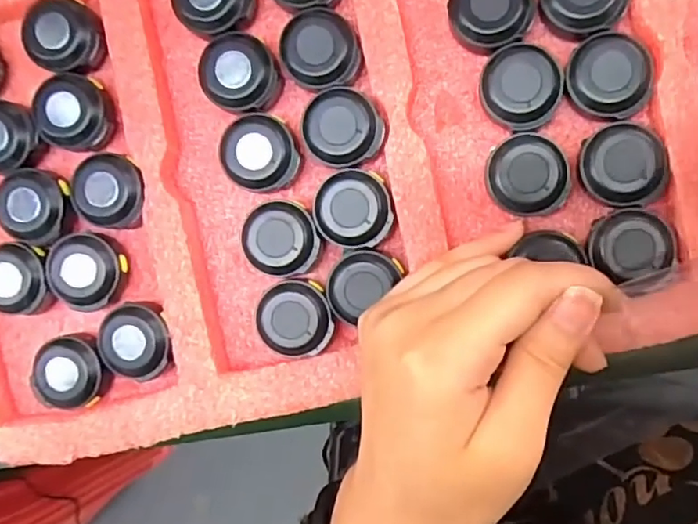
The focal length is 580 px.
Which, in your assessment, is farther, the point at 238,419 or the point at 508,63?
the point at 238,419

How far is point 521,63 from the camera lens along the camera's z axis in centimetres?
20.1

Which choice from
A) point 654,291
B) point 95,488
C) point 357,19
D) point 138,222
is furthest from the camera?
point 95,488

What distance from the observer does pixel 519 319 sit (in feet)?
0.525

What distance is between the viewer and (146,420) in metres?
0.239

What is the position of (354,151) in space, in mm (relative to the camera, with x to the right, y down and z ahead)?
(2, -41, 215)

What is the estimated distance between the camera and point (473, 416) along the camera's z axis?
15.8 cm

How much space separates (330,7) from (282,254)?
0.310ft

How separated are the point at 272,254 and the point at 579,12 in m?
0.140

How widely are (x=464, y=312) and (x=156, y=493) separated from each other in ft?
4.296

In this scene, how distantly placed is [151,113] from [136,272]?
64 millimetres

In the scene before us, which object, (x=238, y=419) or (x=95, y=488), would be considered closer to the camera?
(x=238, y=419)

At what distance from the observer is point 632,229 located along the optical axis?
19.4 centimetres

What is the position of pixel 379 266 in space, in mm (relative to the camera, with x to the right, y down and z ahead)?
(12, 2, 217)

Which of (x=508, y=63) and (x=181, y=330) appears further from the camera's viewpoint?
(x=181, y=330)

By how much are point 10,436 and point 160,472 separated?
1136 millimetres

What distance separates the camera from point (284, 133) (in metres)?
0.224

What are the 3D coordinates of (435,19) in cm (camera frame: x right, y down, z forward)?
(3.3, -9.2, 21.9)

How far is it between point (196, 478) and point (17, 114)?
1235 millimetres

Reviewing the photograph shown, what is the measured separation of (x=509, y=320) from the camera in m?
0.159

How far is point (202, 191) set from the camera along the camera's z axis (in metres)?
0.241

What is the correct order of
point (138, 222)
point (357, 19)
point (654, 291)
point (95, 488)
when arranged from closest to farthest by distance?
1. point (654, 291)
2. point (357, 19)
3. point (138, 222)
4. point (95, 488)

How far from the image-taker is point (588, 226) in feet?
0.682
